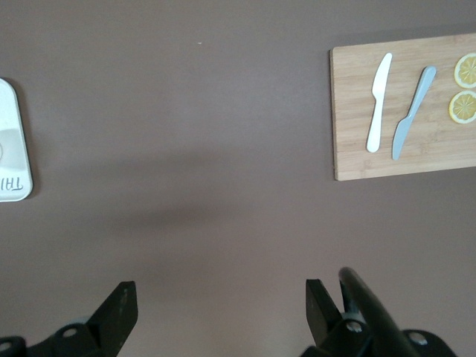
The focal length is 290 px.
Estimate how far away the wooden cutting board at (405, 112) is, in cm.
52.5
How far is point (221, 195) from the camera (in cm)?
55.0
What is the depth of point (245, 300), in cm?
59.4
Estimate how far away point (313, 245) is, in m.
0.577
